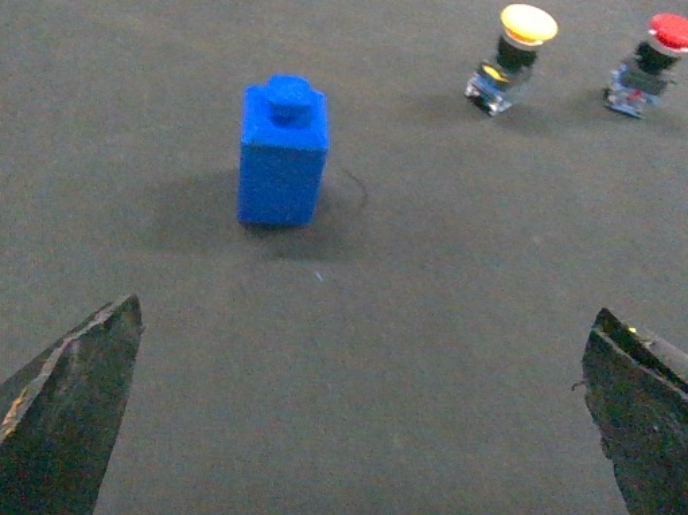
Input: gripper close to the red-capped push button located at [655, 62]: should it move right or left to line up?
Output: right
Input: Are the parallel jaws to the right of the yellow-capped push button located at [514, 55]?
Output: no
